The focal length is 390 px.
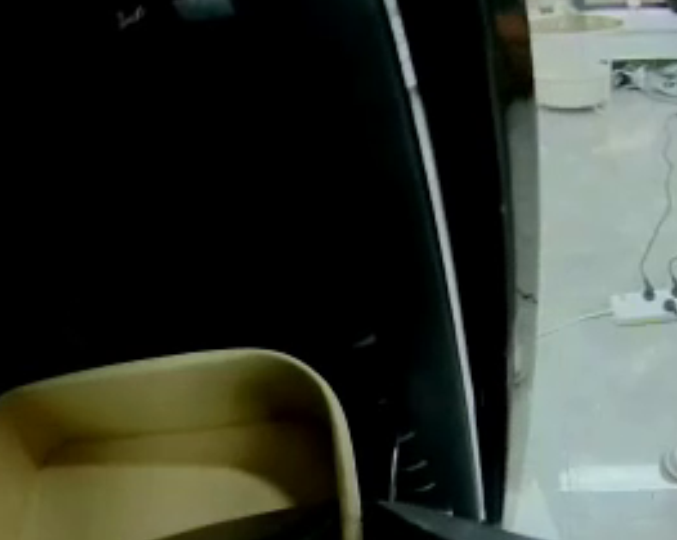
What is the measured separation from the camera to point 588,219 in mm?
1204

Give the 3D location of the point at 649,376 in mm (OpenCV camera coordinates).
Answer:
(709, 230, 720)

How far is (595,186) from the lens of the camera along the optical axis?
1322 mm

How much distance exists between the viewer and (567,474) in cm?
65.4

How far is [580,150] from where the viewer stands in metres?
1.555

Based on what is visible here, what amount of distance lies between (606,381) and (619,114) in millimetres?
1623

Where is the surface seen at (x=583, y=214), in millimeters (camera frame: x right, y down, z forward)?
(855, -210, 1238)

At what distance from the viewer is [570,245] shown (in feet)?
3.769

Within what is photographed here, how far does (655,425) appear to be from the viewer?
2.081 ft

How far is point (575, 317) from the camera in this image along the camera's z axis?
3.077ft

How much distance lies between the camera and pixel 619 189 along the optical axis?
1263 millimetres
